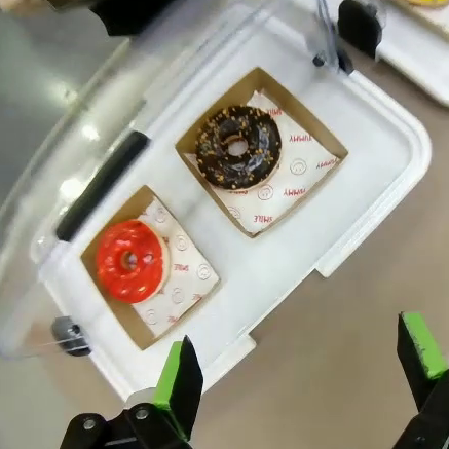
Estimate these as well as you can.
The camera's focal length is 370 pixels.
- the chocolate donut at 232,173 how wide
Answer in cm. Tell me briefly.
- That'd be about 8.8 centimetres.
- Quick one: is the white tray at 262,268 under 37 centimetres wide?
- yes
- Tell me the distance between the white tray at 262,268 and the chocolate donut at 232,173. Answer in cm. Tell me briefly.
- Close to 10.3 centimetres.
